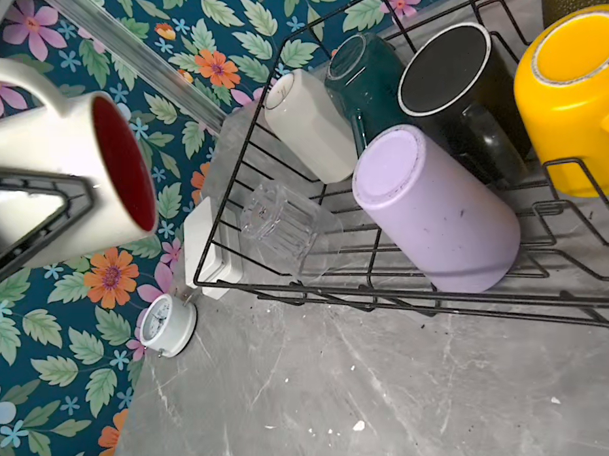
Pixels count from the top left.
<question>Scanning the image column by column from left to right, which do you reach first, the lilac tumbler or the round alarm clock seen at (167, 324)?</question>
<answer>The round alarm clock.</answer>
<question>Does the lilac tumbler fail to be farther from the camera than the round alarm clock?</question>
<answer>Yes.</answer>
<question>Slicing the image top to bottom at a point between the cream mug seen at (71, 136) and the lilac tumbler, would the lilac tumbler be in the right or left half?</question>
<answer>Right.</answer>
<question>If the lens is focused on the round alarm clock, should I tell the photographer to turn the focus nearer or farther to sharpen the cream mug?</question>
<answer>Nearer.</answer>
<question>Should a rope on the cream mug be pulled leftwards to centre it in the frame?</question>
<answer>No.</answer>
